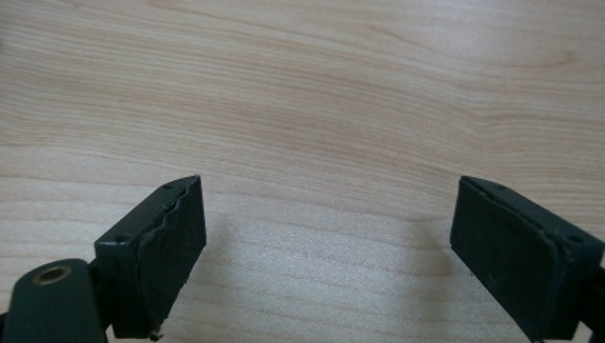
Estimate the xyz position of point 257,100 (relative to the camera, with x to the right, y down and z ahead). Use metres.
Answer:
(-0.019, -0.030, 0.133)

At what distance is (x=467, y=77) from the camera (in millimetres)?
141

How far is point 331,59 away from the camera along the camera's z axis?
0.145 metres

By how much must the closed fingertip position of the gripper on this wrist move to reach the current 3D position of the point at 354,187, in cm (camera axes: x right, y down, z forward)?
(1.1, 0.0, 0.3)

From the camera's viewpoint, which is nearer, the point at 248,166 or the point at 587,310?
the point at 587,310

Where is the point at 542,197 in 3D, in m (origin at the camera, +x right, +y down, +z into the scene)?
(0.090, 0.010, 0.115)

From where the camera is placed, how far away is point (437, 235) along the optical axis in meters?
0.108

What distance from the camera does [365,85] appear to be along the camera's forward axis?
138 millimetres

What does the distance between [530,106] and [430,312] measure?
101 millimetres

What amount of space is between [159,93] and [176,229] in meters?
0.085

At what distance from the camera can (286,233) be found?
10.7 centimetres

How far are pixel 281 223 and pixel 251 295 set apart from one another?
0.082 ft

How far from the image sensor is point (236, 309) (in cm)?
9.6

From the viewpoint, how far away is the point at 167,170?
0.386 feet

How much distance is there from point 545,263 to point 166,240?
0.255ft

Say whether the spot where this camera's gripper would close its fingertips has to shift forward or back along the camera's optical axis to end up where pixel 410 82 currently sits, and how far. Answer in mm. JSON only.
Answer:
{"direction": "forward", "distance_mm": 27}

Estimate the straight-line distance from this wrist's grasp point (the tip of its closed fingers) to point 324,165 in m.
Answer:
0.012

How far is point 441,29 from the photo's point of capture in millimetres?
156

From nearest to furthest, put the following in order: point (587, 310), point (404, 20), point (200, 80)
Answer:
1. point (587, 310)
2. point (200, 80)
3. point (404, 20)

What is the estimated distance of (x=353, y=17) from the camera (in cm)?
15.8

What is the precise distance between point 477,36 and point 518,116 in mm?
49

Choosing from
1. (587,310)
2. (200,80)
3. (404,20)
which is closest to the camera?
(587,310)

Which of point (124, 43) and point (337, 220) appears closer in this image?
point (337, 220)

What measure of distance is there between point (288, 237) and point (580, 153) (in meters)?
0.122

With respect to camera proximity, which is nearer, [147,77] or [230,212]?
[230,212]

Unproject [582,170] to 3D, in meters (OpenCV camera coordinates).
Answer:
(0.110, 0.000, 0.121)

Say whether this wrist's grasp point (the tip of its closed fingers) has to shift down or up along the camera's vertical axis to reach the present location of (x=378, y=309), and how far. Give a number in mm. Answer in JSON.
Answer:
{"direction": "down", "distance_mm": 37}
